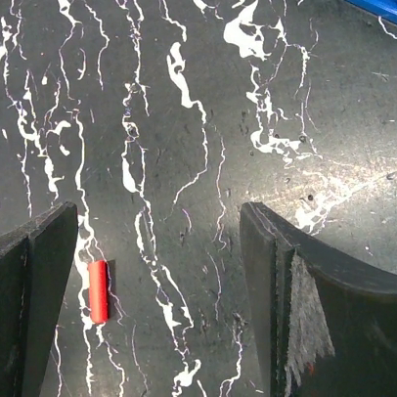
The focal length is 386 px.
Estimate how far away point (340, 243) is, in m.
0.224
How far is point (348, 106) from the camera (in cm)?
23.3
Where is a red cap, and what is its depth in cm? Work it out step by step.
Position in the image: (97, 290)
Edge pixels: (96, 261), (99, 323)
Size in pixels = sqrt((99 - 96)^2 + (323 - 261)^2) = 62 px
Real size ≈ 4.2 cm
Depth = focal length * real size / size in pixels = 386 * 4.2 / 62 = 26.1 cm
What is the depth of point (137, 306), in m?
0.265
